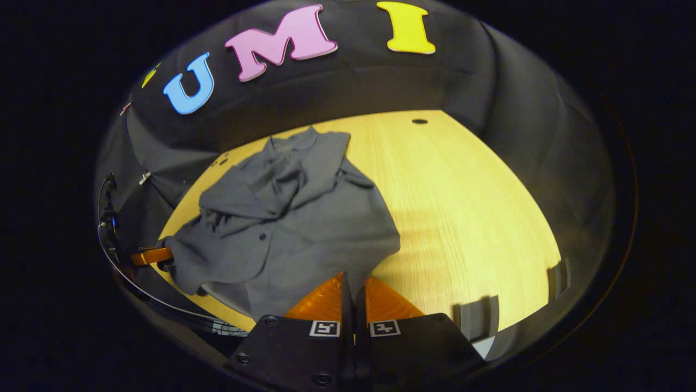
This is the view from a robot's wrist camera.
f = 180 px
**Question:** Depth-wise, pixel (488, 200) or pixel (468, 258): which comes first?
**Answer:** Pixel (468, 258).

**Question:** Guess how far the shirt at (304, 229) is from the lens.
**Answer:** About 0.277 m.

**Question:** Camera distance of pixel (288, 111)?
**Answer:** About 0.594 m.

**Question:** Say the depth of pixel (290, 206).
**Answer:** About 0.316 m.

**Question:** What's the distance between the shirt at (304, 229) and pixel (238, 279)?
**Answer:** About 0.154 m.

